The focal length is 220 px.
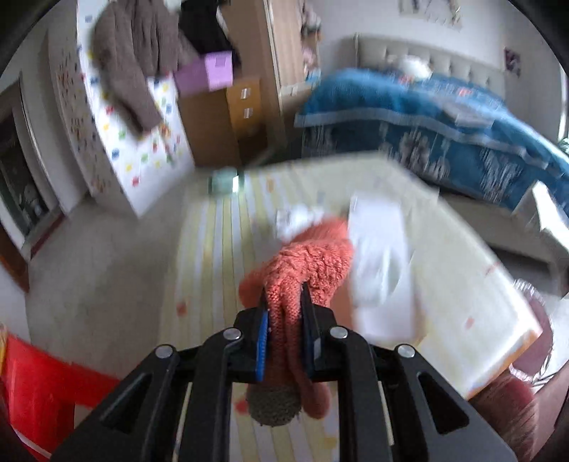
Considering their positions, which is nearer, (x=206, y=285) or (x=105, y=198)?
(x=206, y=285)

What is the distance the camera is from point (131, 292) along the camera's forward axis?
0.770m

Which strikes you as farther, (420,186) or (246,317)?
(420,186)

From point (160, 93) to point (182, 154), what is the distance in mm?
484

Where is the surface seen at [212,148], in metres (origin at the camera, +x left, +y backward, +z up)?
(0.486, -1.350, 0.630)

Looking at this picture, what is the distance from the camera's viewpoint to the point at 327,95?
0.452 m

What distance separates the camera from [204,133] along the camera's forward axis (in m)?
1.283

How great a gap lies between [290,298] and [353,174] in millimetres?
348

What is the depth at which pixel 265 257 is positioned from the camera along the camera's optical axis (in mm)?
259

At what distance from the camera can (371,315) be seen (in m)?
0.188

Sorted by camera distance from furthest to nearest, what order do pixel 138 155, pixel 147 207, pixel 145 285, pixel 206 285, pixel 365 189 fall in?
pixel 147 207
pixel 138 155
pixel 145 285
pixel 365 189
pixel 206 285

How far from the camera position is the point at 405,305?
0.621 ft

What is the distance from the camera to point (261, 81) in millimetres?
1235

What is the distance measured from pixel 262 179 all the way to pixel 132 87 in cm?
102.5

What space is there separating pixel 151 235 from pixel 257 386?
119.4cm

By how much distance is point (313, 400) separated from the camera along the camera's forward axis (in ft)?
0.245

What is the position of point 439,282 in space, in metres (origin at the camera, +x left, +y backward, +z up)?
(-0.176, -0.200, -0.048)
